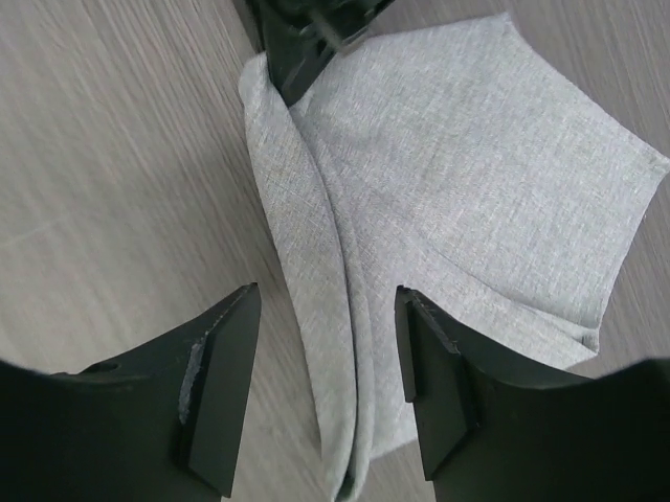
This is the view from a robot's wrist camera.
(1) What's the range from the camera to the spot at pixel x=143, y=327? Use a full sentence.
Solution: Looking through the camera, the spot at pixel x=143, y=327 is about 20.8 centimetres away.
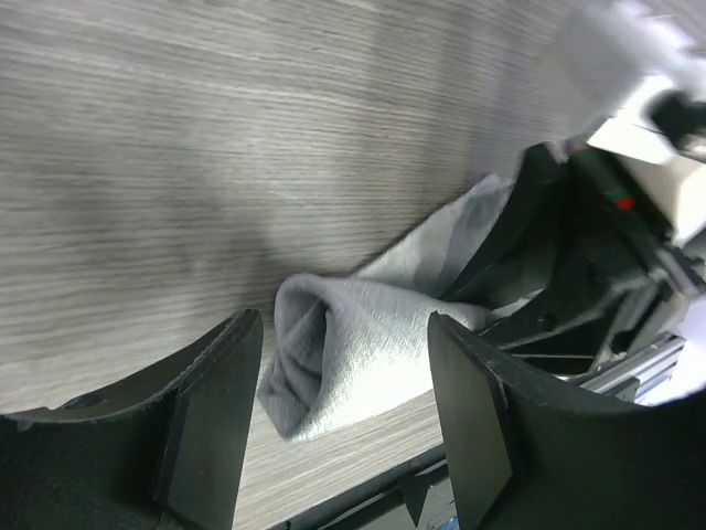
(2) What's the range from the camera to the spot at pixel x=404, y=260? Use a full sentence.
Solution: Looking through the camera, the spot at pixel x=404, y=260 is about 23.0 centimetres away.
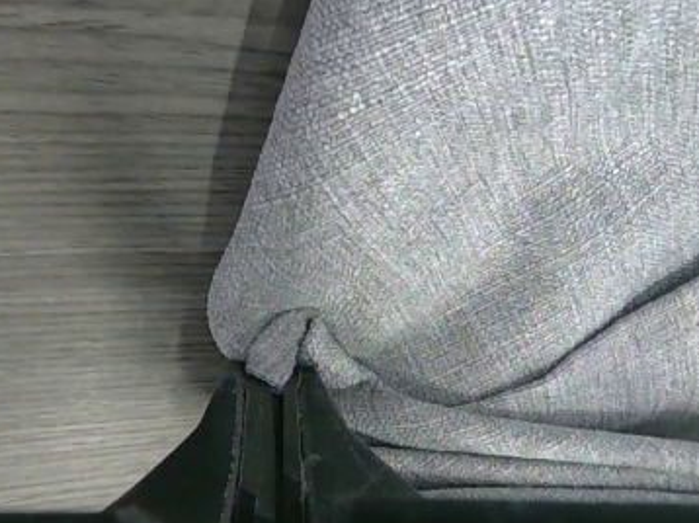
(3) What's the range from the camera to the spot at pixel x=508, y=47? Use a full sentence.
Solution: Looking through the camera, the spot at pixel x=508, y=47 is about 12.2 centimetres away.
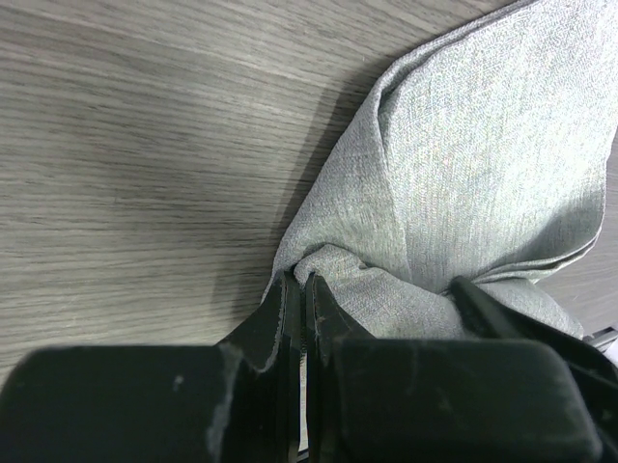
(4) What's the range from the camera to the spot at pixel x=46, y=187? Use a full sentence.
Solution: Looking through the camera, the spot at pixel x=46, y=187 is about 9.5 centimetres away.
